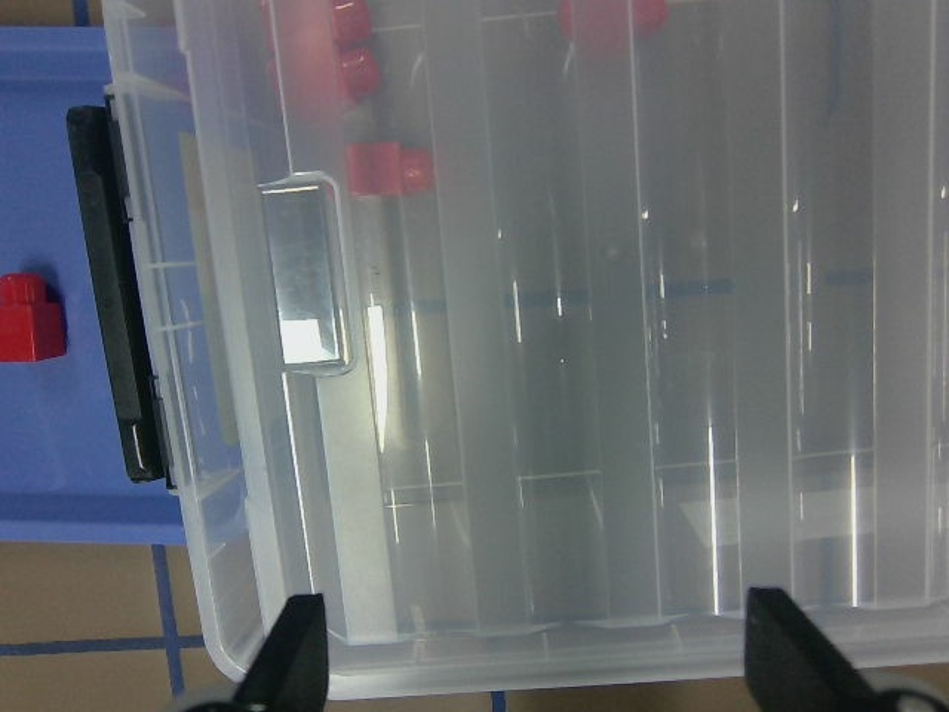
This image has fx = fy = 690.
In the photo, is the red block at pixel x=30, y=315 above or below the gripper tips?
above
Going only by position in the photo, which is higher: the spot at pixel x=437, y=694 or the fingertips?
the fingertips
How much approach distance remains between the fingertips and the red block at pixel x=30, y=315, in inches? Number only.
11.2
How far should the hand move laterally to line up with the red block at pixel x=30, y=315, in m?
left: 0.302
